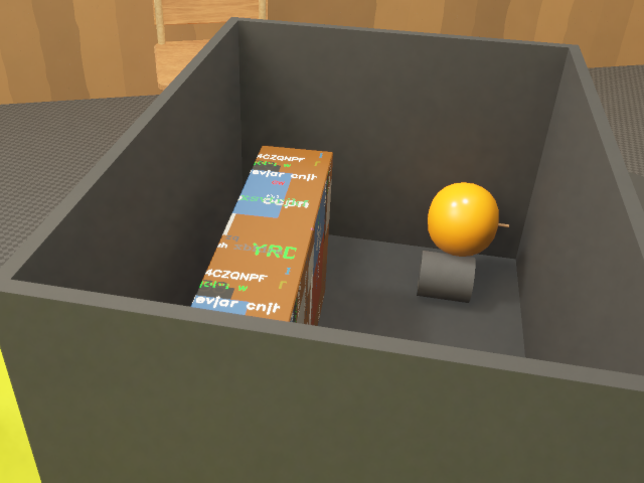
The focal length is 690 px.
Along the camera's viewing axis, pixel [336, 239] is 72.0 cm out.
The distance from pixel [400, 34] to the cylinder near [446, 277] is 21.5 cm.
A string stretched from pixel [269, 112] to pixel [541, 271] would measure 28.6 cm.
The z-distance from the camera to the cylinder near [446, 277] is 62.2 cm.
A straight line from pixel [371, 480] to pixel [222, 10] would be 245.3 cm long.
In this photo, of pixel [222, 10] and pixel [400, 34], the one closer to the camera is pixel [400, 34].
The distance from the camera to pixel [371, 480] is 32.4 cm.
